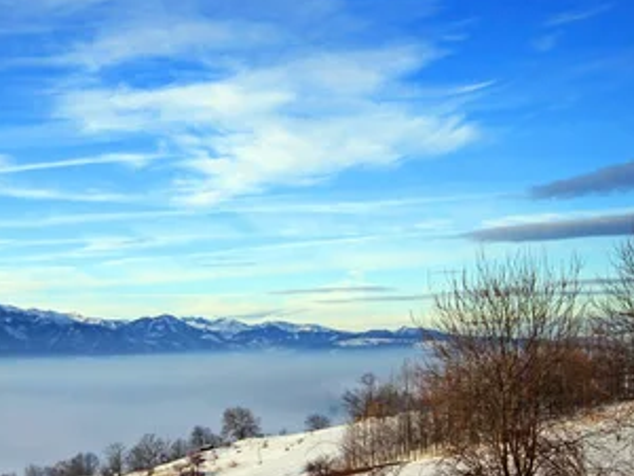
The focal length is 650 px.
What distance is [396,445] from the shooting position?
5714 cm

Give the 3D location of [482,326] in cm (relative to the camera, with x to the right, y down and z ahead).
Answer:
(407, 229, 1676)

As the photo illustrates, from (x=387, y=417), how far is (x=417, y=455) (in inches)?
555

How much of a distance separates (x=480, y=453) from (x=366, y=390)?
59.3m

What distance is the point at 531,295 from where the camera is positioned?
54.8ft

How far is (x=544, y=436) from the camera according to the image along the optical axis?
651 inches

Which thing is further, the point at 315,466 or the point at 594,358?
the point at 315,466

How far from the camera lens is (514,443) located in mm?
16131

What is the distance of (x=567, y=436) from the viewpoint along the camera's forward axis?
54.9 feet

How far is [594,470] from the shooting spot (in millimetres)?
17006

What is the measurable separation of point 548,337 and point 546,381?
3.67 ft

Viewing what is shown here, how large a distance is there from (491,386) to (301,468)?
146ft

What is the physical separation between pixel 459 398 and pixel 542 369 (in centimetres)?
204

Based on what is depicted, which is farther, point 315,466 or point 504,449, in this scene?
point 315,466

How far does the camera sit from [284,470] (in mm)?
58498

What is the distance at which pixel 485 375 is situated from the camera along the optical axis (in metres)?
16.4

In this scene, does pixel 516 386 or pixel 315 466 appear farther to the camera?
pixel 315 466

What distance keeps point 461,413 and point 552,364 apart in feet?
7.99

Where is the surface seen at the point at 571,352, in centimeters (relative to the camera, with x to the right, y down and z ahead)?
(612, 286, 1657)

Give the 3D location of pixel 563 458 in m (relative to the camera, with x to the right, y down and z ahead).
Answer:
(5.91, 5.41, 16.25)

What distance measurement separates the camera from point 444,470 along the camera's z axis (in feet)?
60.4
